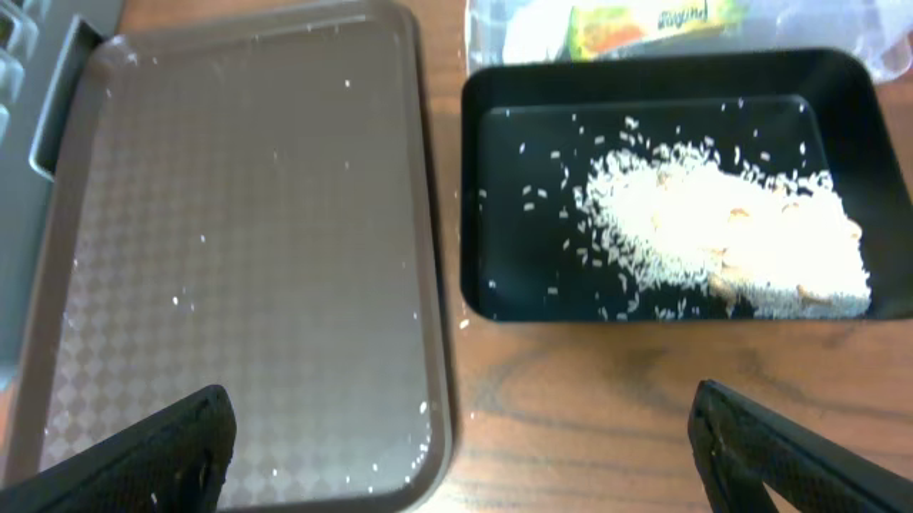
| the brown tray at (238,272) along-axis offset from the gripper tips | 234mm |
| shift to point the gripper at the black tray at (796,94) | right: 252mm, up: 38mm |
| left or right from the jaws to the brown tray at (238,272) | left |
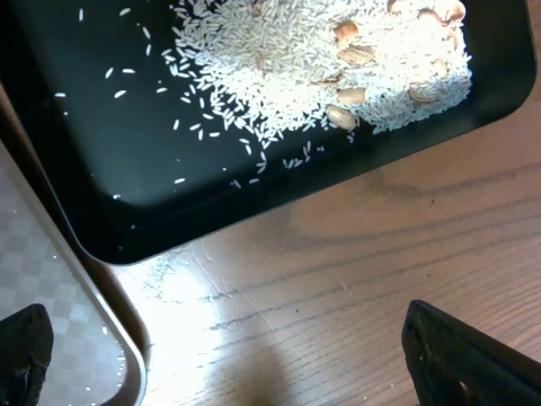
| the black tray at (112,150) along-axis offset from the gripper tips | 148mm |
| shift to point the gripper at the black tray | left: 68mm, up: 5mm |
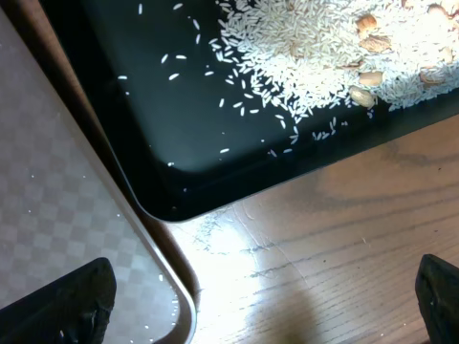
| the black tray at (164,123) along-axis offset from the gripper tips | 148mm |
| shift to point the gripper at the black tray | left: 70mm, up: 8mm |
